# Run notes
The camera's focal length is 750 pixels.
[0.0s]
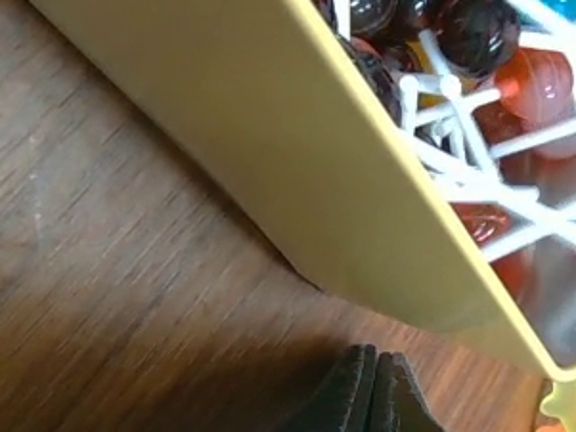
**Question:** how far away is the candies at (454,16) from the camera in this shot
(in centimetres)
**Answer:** 10.7 centimetres.

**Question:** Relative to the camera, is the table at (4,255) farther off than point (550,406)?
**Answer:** No.

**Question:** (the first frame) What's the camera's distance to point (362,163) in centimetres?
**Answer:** 8.4 centimetres.

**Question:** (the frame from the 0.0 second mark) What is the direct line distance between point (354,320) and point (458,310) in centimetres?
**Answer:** 4.7 centimetres.

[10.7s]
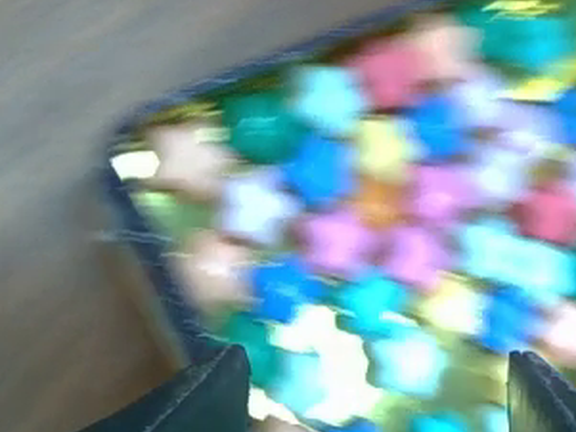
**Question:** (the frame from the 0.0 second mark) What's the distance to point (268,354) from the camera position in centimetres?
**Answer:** 13.5 centimetres.

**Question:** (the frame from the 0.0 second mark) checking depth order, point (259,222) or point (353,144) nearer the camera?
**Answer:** Point (353,144).

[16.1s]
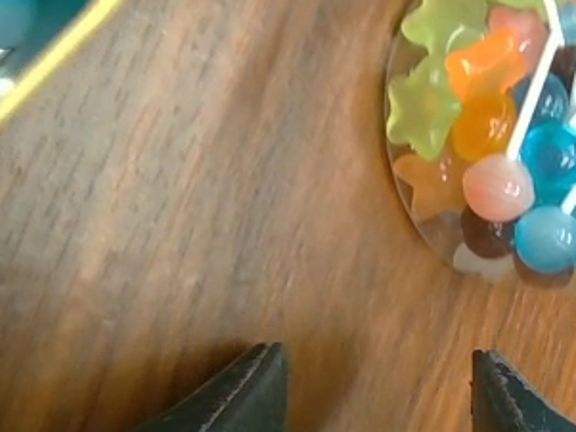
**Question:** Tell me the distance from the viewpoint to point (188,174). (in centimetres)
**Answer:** 14.5 centimetres.

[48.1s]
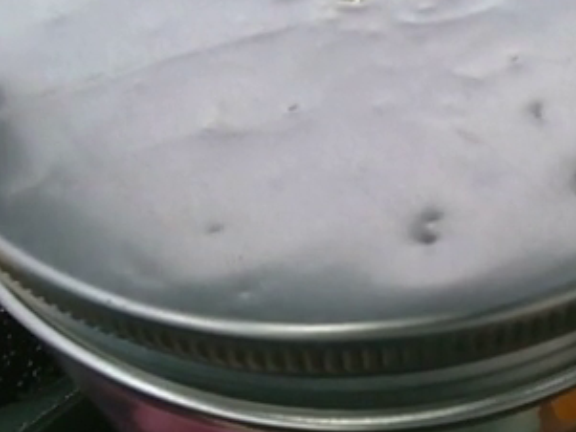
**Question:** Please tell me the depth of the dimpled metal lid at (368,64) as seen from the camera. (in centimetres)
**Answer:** 6.4 centimetres.

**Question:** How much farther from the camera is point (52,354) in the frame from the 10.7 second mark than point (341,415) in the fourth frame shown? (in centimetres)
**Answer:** 16.7 centimetres.

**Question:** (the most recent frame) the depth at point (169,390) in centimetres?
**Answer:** 6.1 centimetres.

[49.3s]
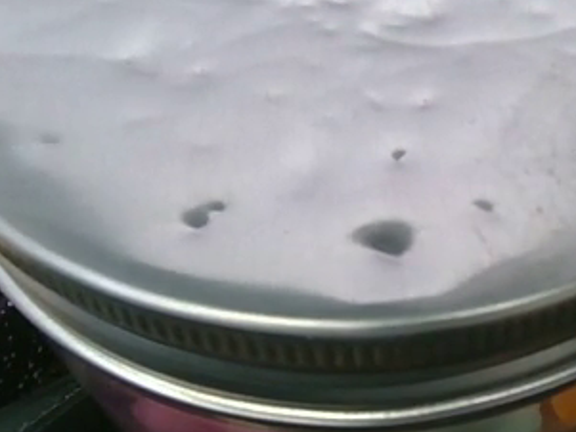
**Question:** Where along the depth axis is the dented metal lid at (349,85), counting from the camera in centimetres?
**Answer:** 6.2 centimetres.

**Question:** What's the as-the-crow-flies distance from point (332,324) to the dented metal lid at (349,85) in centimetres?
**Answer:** 2.2 centimetres.

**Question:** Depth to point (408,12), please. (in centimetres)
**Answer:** 6.6 centimetres.

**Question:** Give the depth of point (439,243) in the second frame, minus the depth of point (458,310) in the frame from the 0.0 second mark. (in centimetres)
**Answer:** 14.0 centimetres.

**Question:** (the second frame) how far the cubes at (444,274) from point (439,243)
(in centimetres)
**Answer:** 1.0 centimetres.

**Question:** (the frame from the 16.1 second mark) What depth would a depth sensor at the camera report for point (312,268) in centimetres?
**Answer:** 16.0 centimetres.

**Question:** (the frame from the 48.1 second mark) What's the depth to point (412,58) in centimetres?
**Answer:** 6.3 centimetres.

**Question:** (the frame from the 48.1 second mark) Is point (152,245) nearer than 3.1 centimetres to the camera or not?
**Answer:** No.

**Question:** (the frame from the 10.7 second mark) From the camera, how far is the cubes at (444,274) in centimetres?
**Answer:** 24.3 centimetres.

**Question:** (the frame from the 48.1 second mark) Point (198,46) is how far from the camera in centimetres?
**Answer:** 6.7 centimetres.

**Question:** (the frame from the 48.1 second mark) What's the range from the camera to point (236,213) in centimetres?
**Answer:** 5.6 centimetres.

